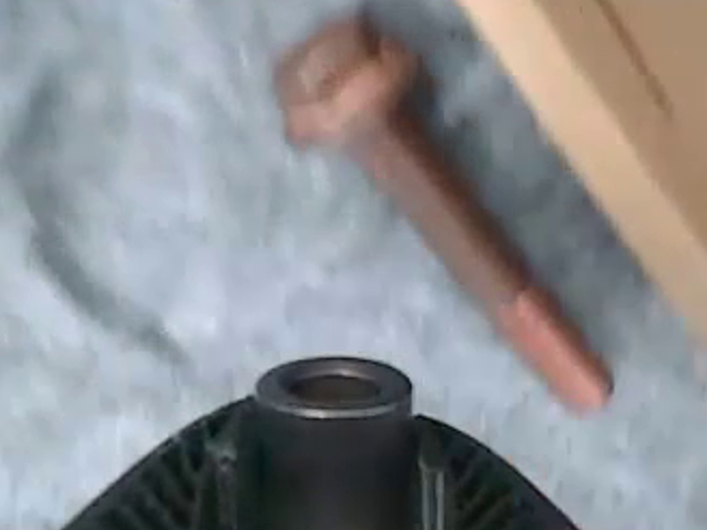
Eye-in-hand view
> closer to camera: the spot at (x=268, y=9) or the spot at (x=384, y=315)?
the spot at (x=268, y=9)
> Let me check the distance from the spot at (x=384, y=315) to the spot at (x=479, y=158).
3cm
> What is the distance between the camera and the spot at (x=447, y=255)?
15cm
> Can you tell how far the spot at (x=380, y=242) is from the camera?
16cm
